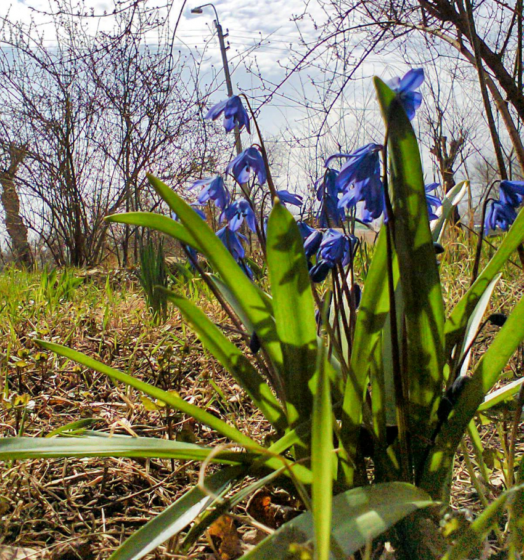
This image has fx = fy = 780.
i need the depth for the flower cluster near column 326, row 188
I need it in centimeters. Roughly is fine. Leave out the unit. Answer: 29
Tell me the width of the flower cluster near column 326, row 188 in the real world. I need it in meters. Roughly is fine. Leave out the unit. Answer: 0.09
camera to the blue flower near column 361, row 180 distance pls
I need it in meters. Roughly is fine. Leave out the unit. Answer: 0.26
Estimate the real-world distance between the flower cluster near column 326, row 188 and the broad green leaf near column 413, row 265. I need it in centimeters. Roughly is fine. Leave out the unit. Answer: 6
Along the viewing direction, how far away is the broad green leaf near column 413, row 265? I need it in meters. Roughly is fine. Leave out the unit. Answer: 0.26
